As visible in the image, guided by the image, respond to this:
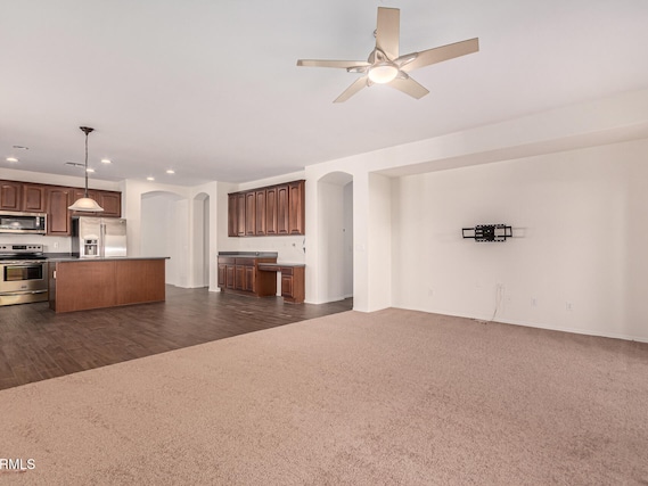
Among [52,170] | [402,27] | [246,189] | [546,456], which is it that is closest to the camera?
[546,456]

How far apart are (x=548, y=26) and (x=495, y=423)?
2834mm

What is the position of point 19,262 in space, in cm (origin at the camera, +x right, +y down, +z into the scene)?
(-594, 38, 682)

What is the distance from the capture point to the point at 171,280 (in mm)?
10727

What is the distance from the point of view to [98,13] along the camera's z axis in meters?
2.38

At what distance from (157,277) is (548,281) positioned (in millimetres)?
6831

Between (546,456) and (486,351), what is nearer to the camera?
(546,456)

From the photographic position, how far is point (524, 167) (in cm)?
518

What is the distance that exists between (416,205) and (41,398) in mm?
5622

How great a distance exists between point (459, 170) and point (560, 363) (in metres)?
3.33

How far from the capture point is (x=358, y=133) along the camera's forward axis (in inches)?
201

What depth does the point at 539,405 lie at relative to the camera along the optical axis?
261cm

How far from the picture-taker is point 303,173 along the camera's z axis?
7.69 meters

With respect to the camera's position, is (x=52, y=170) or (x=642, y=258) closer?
(x=642, y=258)

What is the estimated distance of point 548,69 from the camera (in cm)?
325

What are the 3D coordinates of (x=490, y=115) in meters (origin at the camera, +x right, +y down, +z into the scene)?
(2.03, -1.56, 4.36)

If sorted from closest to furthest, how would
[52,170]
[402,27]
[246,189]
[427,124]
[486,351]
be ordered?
[402,27] < [486,351] < [427,124] < [52,170] < [246,189]

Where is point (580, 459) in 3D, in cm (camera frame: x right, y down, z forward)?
(141, 119, 197)

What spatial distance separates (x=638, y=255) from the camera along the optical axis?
434cm

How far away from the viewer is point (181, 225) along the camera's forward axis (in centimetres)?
1005

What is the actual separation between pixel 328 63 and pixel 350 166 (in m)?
4.02

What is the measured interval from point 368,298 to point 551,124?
361cm

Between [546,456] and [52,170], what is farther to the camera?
[52,170]
